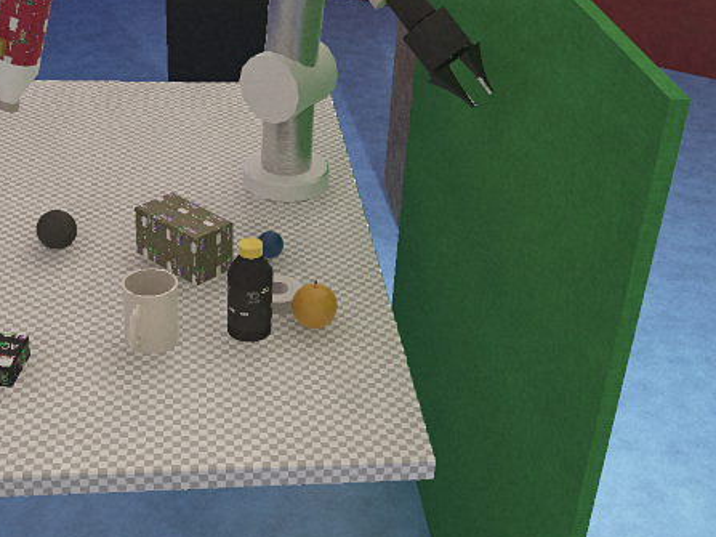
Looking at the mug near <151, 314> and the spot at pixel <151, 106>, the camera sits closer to the mug near <151, 314>.
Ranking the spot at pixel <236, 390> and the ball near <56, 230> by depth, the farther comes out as the ball near <56, 230>.
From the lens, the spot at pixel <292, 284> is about 4.8 ft away.
